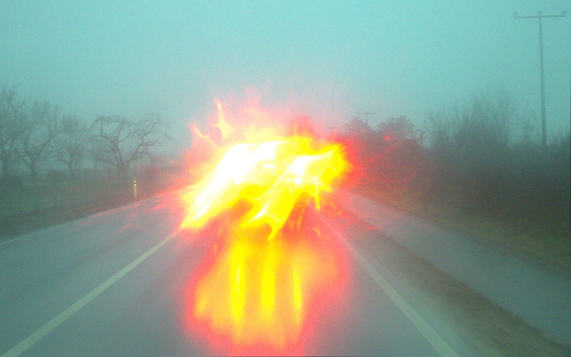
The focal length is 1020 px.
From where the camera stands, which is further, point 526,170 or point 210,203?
point 526,170

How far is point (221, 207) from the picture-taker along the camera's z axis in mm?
21810

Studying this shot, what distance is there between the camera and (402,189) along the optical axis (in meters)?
48.8

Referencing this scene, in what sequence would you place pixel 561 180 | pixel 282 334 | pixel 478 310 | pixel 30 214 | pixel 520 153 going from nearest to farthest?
pixel 478 310, pixel 282 334, pixel 561 180, pixel 520 153, pixel 30 214

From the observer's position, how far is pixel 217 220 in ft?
71.5

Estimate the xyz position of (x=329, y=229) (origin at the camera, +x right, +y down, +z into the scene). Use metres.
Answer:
(0.99, 1.16, 21.93)

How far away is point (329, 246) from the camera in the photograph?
21830 mm

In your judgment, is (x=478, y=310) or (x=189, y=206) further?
(x=189, y=206)

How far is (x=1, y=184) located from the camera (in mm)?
33540

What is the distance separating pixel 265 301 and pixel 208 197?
8.29 ft

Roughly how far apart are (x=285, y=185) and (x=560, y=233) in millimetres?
5874

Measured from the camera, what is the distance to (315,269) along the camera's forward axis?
21828 millimetres

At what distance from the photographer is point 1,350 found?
25.4 feet

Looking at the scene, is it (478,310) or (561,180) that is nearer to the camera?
(478,310)

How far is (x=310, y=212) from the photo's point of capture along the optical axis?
21840 millimetres

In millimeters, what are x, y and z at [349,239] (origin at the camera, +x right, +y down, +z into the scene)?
(1325, 1286, 20395)

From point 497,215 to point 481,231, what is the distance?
385 cm

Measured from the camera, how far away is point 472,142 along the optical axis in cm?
3775

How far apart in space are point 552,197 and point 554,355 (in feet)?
48.0

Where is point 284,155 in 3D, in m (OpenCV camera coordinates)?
(0.03, -0.42, 21.98)

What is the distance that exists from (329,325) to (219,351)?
1599 mm

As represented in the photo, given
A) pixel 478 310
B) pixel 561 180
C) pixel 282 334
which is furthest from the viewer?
pixel 561 180

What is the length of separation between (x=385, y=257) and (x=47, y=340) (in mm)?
9454
